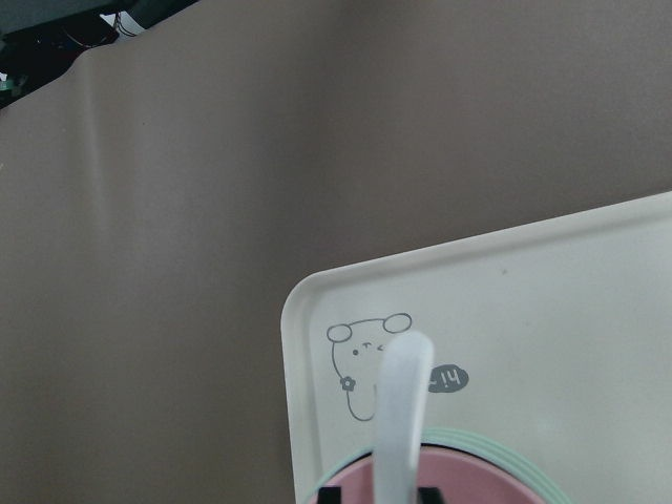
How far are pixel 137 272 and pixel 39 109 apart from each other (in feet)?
0.887

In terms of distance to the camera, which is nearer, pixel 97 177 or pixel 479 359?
pixel 479 359

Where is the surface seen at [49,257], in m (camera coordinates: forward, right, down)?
(0.490, -0.290, 0.008)

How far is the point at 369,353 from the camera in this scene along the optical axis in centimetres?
32.2

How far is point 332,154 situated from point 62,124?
1.118 ft

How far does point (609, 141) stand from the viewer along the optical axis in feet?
0.936

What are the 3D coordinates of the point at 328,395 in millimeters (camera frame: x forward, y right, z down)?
(328, -5, 98)

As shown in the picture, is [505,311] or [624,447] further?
[505,311]

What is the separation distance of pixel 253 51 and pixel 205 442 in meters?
0.326

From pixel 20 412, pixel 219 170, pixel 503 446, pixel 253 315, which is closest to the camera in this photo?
pixel 503 446

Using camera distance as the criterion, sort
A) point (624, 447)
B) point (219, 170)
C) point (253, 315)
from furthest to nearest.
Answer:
point (219, 170) → point (253, 315) → point (624, 447)

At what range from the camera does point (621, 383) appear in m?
0.256

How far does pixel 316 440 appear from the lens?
1.064 feet

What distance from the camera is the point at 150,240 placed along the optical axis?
43.3 centimetres

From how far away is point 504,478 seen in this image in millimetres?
196

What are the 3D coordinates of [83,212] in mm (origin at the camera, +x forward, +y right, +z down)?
(482, -251, -38)

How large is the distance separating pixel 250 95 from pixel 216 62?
2.29 inches

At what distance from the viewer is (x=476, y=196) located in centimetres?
31.3

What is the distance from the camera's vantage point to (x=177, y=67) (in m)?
0.464

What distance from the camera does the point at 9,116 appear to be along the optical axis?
1.893 feet

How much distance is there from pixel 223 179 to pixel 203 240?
5.5 cm

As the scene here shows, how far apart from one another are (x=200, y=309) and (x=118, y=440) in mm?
131

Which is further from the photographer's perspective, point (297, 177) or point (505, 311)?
point (297, 177)
